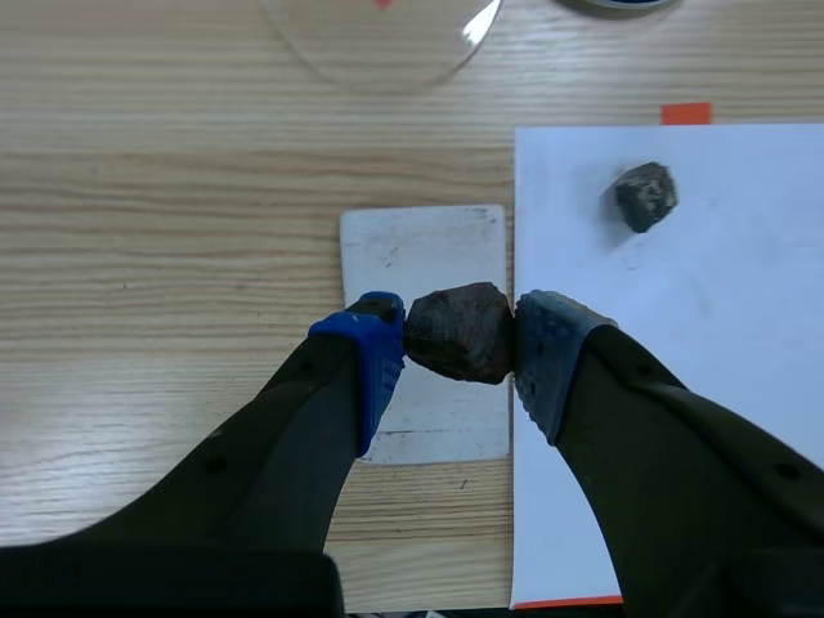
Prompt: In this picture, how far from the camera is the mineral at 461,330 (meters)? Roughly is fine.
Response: 0.13

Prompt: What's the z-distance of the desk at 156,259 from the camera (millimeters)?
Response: 203

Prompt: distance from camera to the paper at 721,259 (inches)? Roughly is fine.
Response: 8

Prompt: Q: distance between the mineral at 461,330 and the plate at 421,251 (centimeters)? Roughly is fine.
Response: 7

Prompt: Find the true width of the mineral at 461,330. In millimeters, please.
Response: 30

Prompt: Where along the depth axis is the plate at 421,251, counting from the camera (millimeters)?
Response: 192

